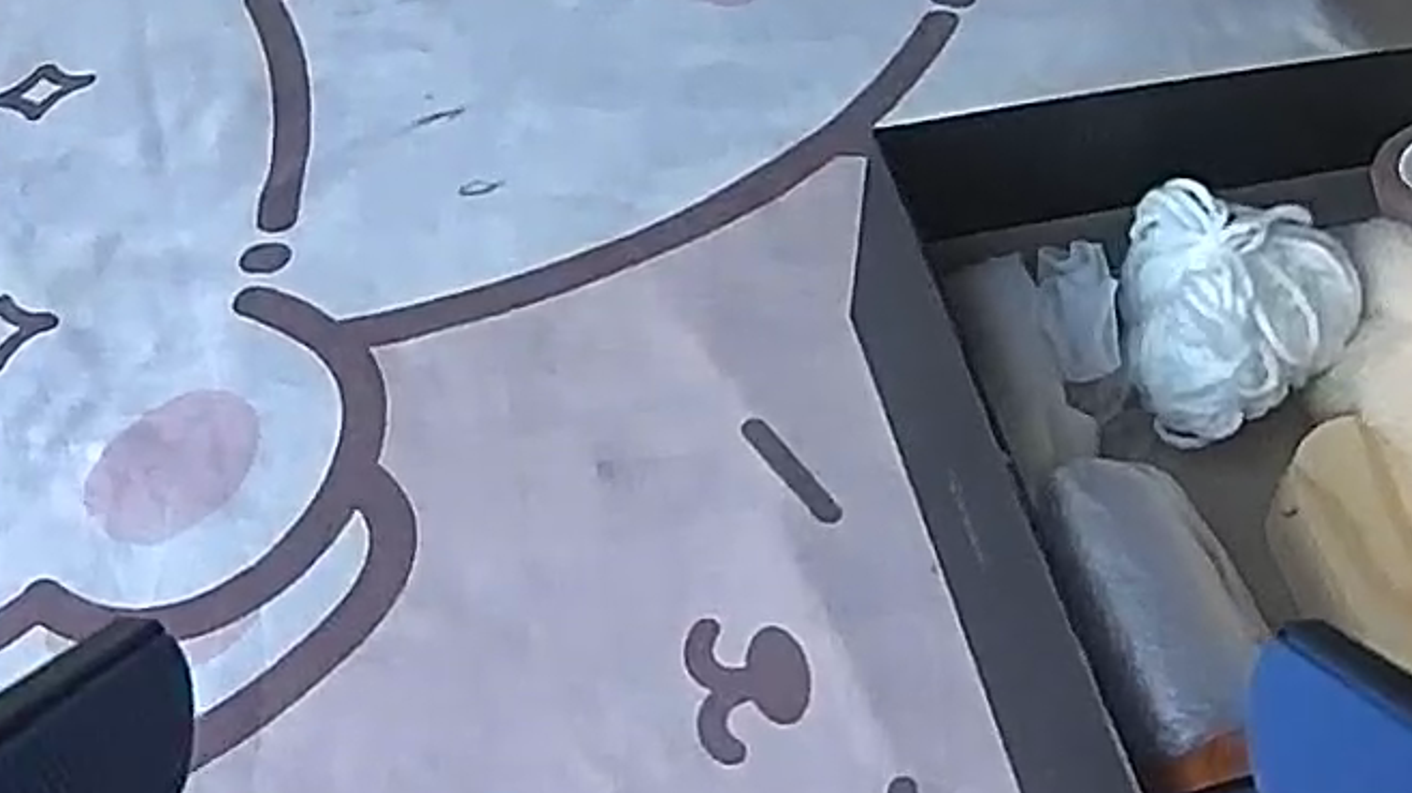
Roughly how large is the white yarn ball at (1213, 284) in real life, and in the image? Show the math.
Real size: about 6.1 cm
Edges: (1153, 191), (1286, 397)
Apparent size = sqrt((1286 - 1153)^2 + (397 - 191)^2) = 245 px
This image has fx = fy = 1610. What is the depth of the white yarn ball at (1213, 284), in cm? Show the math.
Depth = focal length * real size / apparent size = 1610 * 6.1 / 245 = 40.1 cm
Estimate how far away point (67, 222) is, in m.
0.46
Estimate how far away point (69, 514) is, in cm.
38.9
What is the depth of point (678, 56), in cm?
49.6
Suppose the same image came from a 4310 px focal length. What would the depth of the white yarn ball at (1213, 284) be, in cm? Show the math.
Depth = focal length * real size / apparent size = 4310 * 6.1 / 245 = 107.3 cm
